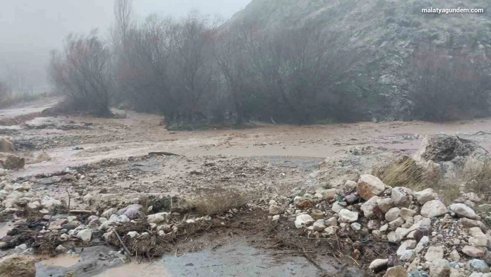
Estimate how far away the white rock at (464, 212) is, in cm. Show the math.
Endpoints: (448, 205), (480, 219)
Actual size ≈ 41.7 cm
Size in pixels = sqrt((480 - 448)^2 + (219 - 205)^2) = 35 px
Focal length ≈ 400 px
Distance = focal length * actual size / size in pixels = 400 * 41.7 / 35 = 476.6 cm
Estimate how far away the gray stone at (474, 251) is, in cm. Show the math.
Endpoints: (461, 249), (484, 253)
Actual size ≈ 25.3 cm
Size in pixels = sqrt((484 - 461)^2 + (253 - 249)^2) = 23 px
Distance = focal length * actual size / size in pixels = 400 * 25.3 / 23 = 440.0 cm
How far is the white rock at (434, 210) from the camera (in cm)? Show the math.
Endpoints: (420, 213), (446, 206)
Actual size ≈ 34.5 cm
Size in pixels = sqrt((446 - 420)^2 + (213 - 206)^2) = 27 px
Distance = focal length * actual size / size in pixels = 400 * 34.5 / 27 = 511.1 cm
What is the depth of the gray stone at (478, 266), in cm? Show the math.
Endpoints: (469, 263), (490, 267)
Actual size ≈ 22.9 cm
Size in pixels = sqrt((490 - 469)^2 + (267 - 263)^2) = 21 px
Distance = focal length * actual size / size in pixels = 400 * 22.9 / 21 = 436.2 cm
